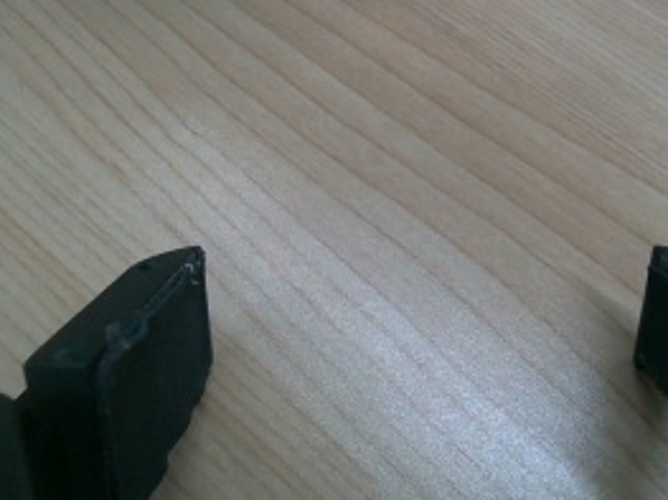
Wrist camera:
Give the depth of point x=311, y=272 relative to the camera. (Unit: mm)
112 mm
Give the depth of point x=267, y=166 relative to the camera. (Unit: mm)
125 mm
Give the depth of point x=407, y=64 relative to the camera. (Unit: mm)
137 mm
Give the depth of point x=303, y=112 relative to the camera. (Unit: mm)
132 mm
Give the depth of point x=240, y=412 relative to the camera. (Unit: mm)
100 mm
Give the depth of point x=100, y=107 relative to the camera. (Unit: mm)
137 mm
